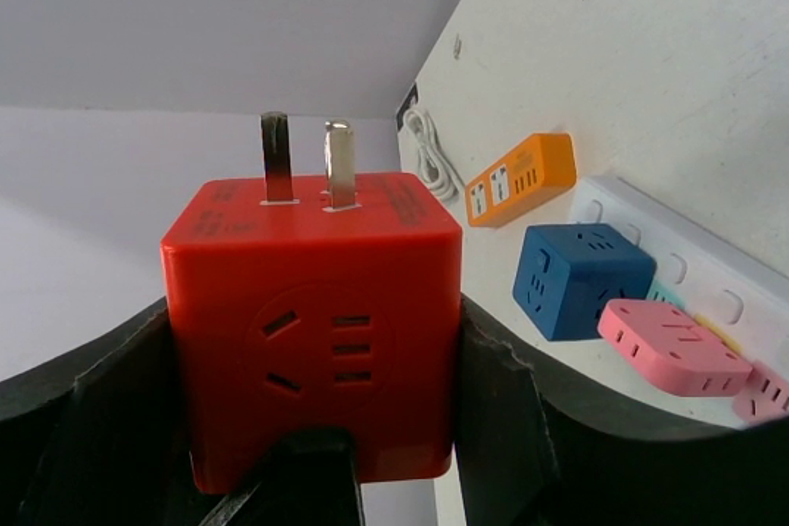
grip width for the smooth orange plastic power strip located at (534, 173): 2.1 inches.
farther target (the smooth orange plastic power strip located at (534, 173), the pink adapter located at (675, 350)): The smooth orange plastic power strip.
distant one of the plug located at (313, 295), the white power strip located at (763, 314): The white power strip.
